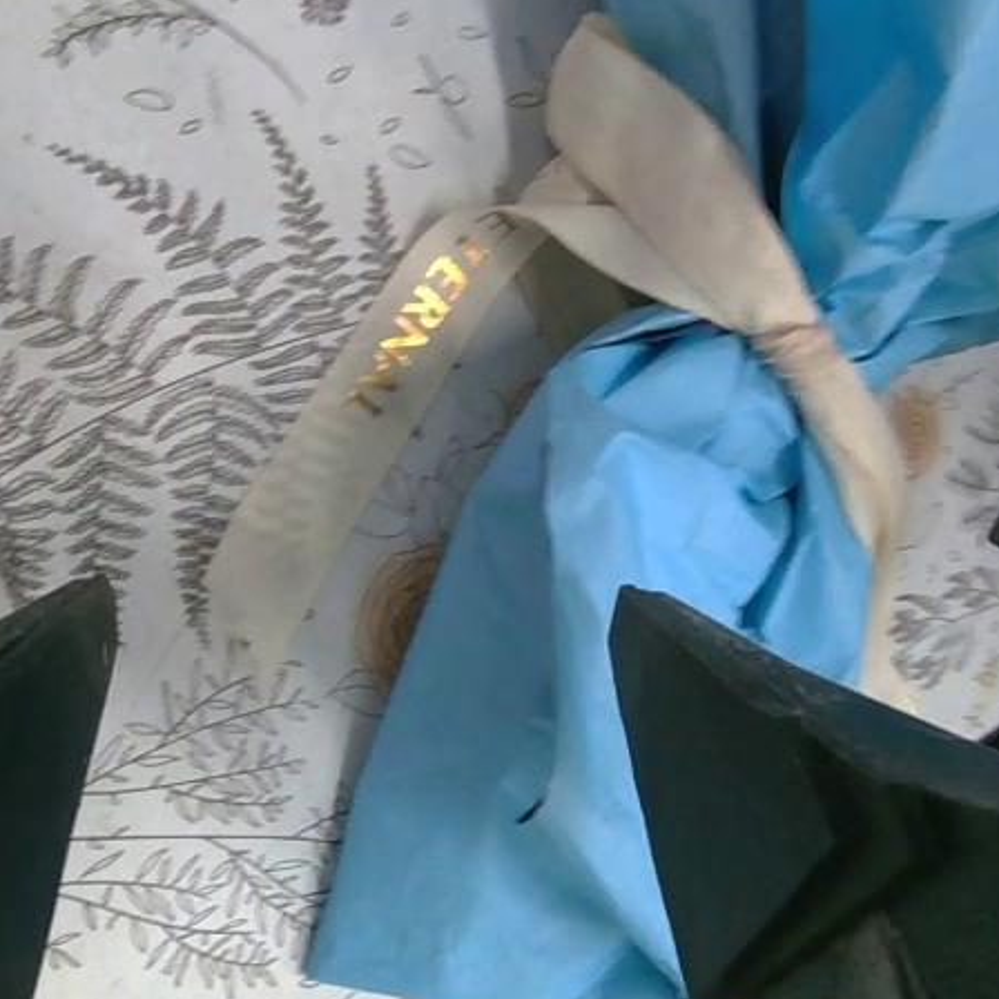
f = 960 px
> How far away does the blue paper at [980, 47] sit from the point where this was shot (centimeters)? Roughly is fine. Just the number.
18
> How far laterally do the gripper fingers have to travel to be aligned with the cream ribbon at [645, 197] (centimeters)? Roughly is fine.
6 right
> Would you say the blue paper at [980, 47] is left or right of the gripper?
right
